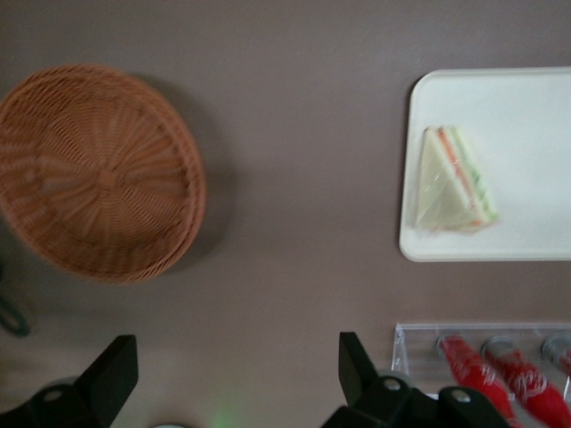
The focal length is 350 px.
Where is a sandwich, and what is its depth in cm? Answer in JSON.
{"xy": [455, 201], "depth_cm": 49.6}
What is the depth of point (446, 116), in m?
0.468
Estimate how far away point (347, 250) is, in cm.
53.3
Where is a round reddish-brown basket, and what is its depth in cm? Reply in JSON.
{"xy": [103, 183], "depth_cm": 50.3}
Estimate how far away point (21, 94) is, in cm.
43.1
